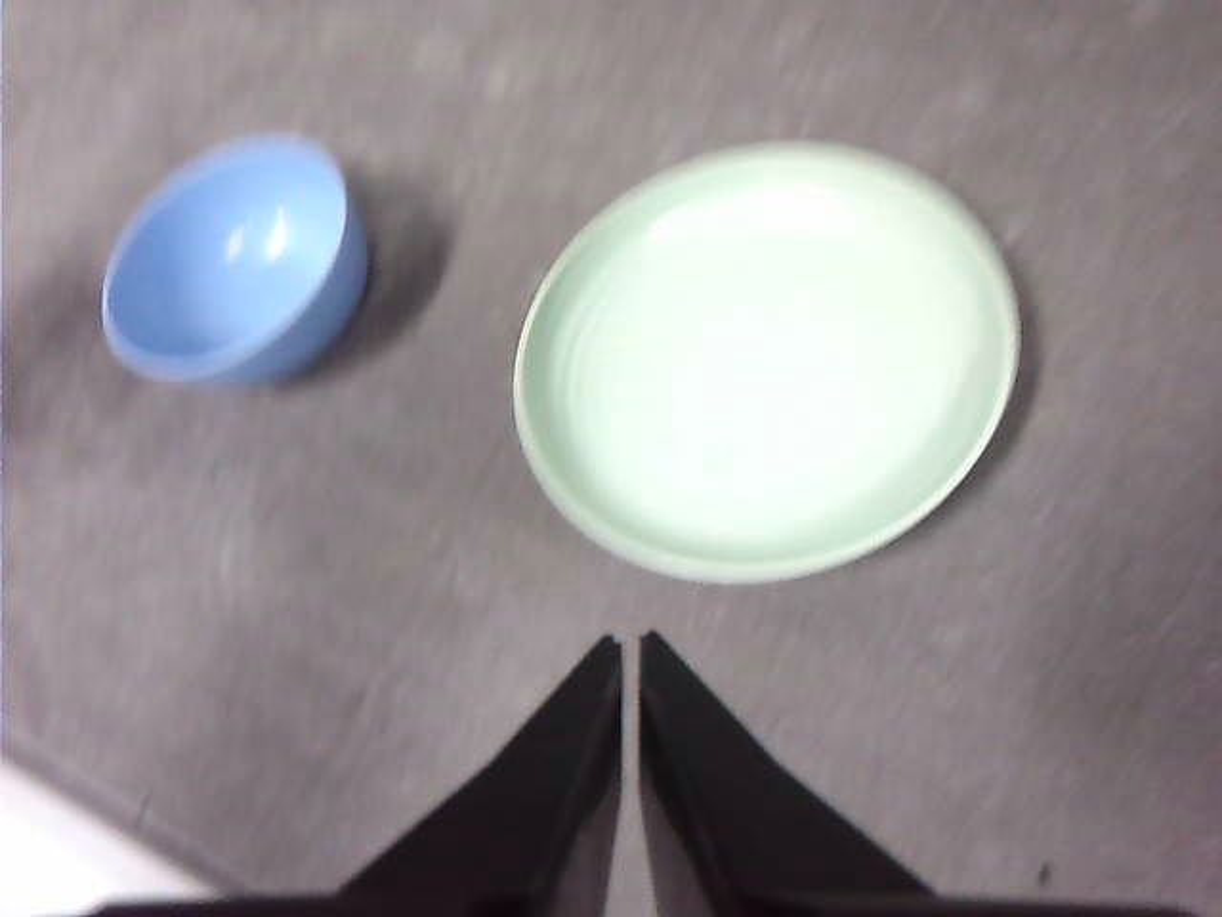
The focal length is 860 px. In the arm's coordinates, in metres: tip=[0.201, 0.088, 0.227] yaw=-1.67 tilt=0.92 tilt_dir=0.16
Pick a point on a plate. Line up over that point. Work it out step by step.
Plate: pixel (766, 358)
Where the gripper would land: (818, 821)
Error right in the picture ≈ -0.002 m
Error up in the picture ≈ 0.184 m
Picture right, in the arm's axes = (cos(yaw), sin(yaw)) = (cos(-1.67), sin(-1.67)) = (-0.099, -0.995)
Picture up, in the arm's axes = (-sin(yaw), cos(yaw)) = (0.995, -0.099)
Move = error right × picture right + error up × picture up = -0.002 × (-0.099, -0.995) + 0.184 × (0.995, -0.099) = (0.183, -0.016) m
Goal = tip + move = (0.201, 0.088) + (0.183, -0.016) = (0.384, 0.072) m
Distance to move = √(0.183² + (-0.016)²) = 0.184 m
Lined up already (within 0.02 m)? 0.184 ≥ 0.02, so no
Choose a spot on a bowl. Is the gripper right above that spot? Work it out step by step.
Bowl: pixel (233, 262)
Where the gripper would land: (818, 821)
Error right in the picture ≈ -0.276 m
Error up in the picture ≈ 0.282 m
Picture right, in the arm's axes = (cos(yaw), sin(yaw)) = (cos(-1.67), sin(-1.67)) = (-0.099, -0.995)
Picture up, in the arm's axes = (-sin(yaw), cos(yaw)) = (0.995, -0.099)
Move = error right × picture right + error up × picture up = -0.276 × (-0.099, -0.995) + 0.282 × (0.995, -0.099) = (0.308, 0.247) m
Goal = tip + move = (0.201, 0.088) + (0.308, 0.247) = (0.509, 0.335) m
Distance to move = √(0.308² + 0.247²) = 0.395 m
Lined up (within 0.02 m)? 0.395 ≥ 0.02, so no
